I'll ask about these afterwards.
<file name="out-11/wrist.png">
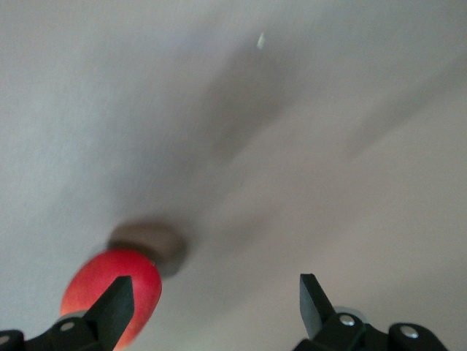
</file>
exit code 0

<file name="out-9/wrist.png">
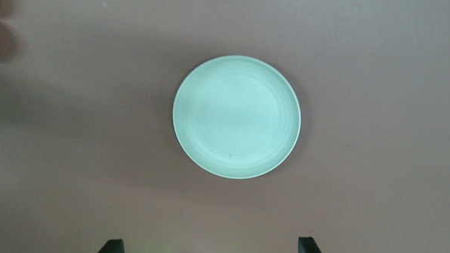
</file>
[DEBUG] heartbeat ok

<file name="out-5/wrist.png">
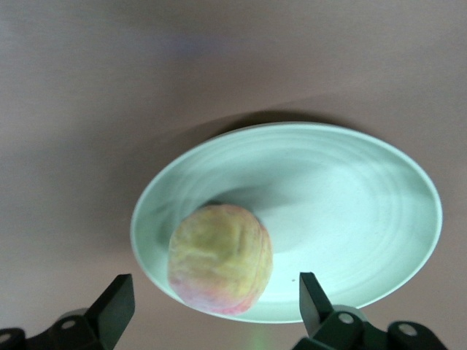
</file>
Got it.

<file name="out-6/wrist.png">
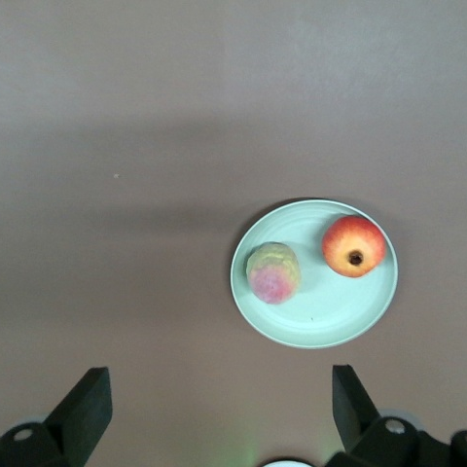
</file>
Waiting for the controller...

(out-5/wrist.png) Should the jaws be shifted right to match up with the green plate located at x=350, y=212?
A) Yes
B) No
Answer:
A)
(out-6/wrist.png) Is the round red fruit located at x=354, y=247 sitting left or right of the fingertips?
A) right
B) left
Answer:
A)
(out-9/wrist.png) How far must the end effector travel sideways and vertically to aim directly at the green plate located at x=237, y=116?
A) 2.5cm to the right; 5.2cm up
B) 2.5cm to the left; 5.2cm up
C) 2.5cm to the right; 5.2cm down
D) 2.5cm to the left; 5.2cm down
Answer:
A)
